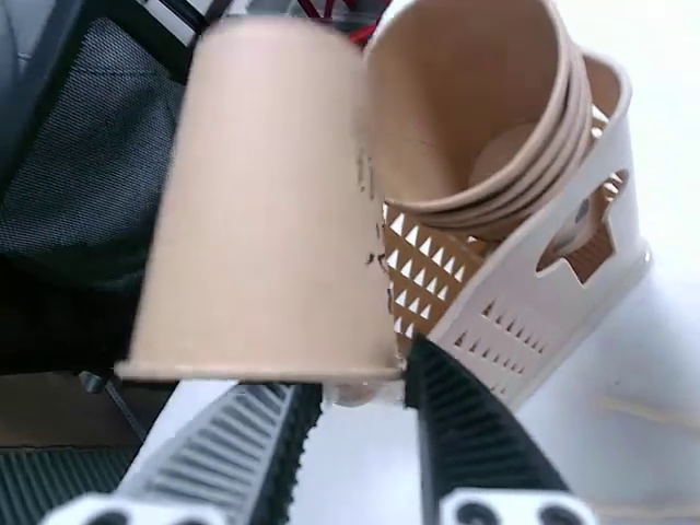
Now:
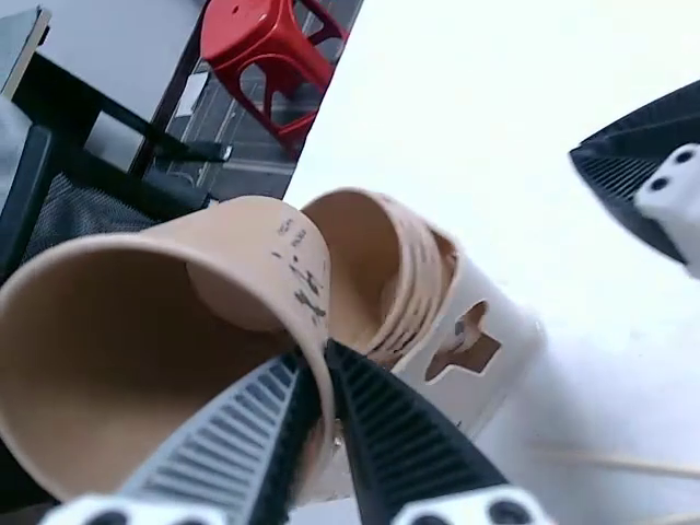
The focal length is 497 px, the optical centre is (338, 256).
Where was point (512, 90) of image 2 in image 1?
out of view
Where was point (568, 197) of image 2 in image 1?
out of view
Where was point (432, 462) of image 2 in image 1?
on the gripper
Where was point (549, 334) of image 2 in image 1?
[658, 266]
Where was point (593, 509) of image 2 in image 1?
[673, 477]
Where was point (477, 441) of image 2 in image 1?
[539, 378]
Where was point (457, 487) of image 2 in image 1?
on the gripper
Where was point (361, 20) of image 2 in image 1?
out of view
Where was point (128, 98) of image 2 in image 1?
out of view
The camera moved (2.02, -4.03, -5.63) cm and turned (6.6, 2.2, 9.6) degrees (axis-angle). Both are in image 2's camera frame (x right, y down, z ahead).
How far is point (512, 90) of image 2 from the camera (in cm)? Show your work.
Match in image 1: out of view, so can't triangulate
Depth ≈ 37.2 cm
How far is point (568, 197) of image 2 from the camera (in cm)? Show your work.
Match in image 1: out of view, so can't triangulate
Depth ≈ 32.9 cm
